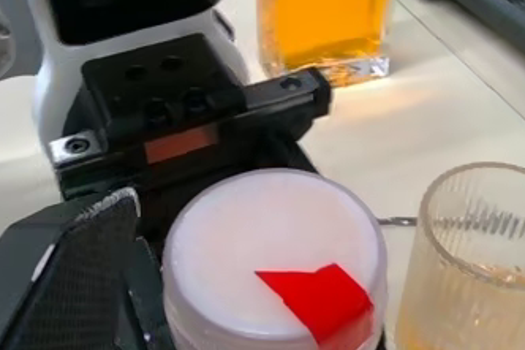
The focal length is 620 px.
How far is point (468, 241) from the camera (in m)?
0.283
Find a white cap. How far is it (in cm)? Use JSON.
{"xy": [272, 220], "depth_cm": 9.7}
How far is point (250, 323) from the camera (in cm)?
8.3
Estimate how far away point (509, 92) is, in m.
0.469
